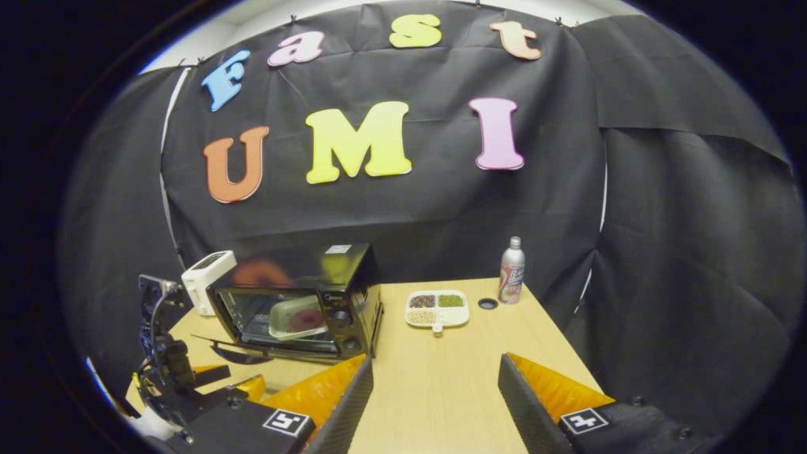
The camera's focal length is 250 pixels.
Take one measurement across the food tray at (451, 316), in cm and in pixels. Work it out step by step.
Actual span: about 15.8 cm
Edges: (405, 309), (467, 307)
Span in the image = sqrt((467 - 405)^2 + (309 - 307)^2) = 62 px
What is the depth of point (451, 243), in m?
0.826
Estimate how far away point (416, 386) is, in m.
0.396
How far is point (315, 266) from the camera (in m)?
0.466
